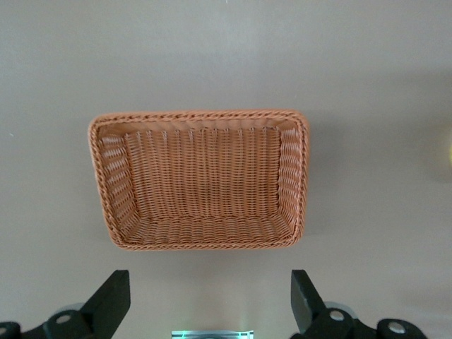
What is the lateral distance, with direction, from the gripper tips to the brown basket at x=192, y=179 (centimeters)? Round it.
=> left: 6 centimeters
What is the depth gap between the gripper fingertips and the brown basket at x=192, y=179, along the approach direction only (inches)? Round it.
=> 14 inches
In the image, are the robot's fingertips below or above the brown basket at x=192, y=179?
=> below
